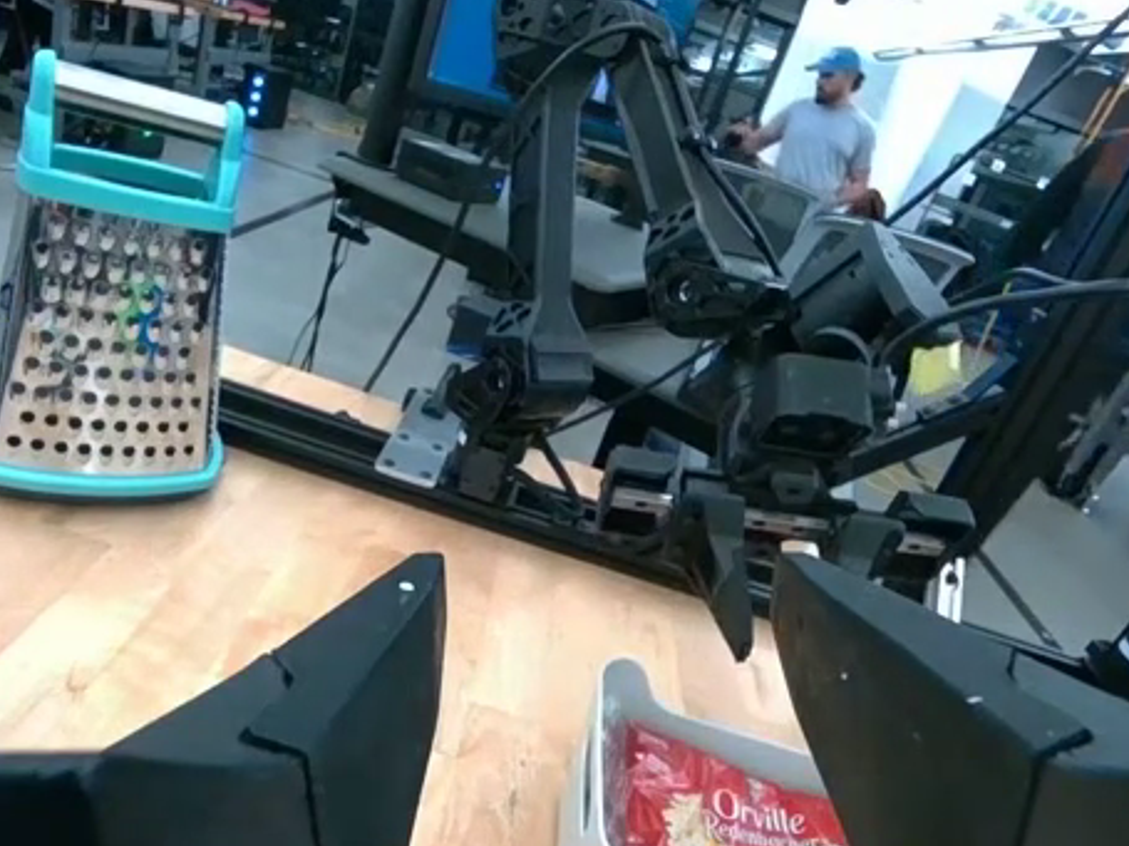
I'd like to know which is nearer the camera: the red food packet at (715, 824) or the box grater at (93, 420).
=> the red food packet
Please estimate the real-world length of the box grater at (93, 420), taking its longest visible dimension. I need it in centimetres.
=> ~24.9 centimetres
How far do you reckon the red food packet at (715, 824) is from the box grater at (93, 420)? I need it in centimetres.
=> ~42.3 centimetres
